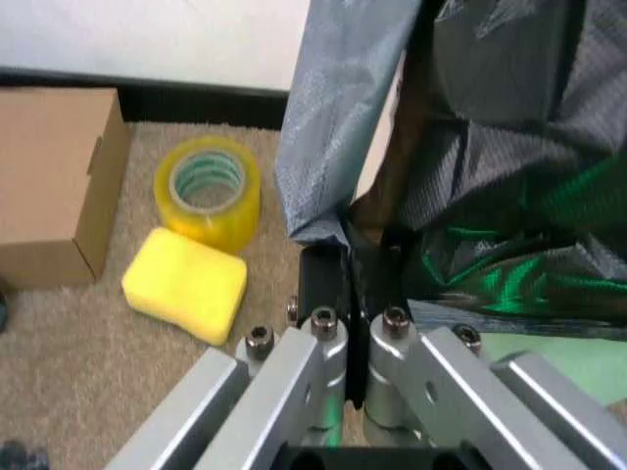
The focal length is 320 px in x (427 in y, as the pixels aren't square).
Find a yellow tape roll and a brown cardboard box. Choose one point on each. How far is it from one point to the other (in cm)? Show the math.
Yellow tape roll: pixel (210, 161), depth ≈ 41.1 cm
Brown cardboard box: pixel (64, 137), depth ≈ 35.8 cm
Difference in the image plane ≈ 15.0 cm
Depth difference = 41.1 - 35.8 = 5.3 cm
Distance = sqrt(difference in the image plane^2 + depth difference^2) = sqrt(15.0^2 + 5.3^2) = 15.9 cm
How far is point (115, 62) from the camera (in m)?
0.428
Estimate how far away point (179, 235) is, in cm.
35.6
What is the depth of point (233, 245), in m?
0.379
